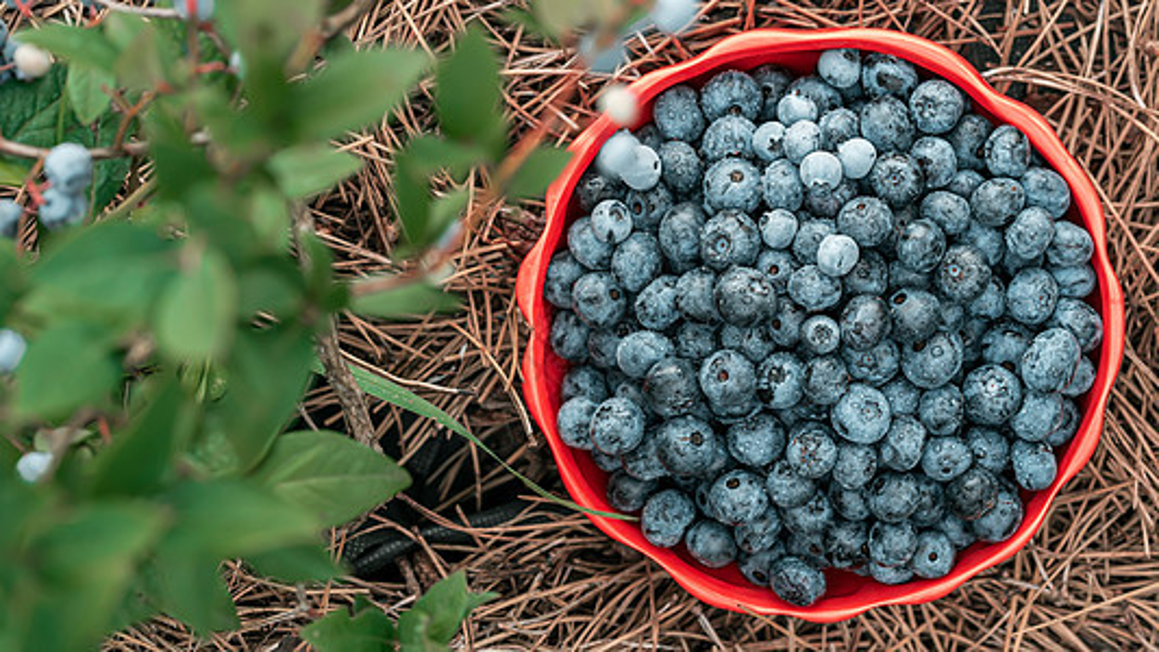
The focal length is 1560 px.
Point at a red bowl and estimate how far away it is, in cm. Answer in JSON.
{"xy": [803, 64], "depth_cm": 48.9}
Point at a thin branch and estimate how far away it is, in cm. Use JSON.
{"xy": [335, 357], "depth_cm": 41.3}
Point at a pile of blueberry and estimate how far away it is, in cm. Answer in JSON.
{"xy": [823, 324], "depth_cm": 44.3}
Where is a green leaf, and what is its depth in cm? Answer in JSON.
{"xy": [453, 427], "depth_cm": 43.6}
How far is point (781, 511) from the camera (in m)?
0.472
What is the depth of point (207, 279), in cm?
27.5
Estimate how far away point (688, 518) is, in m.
0.475
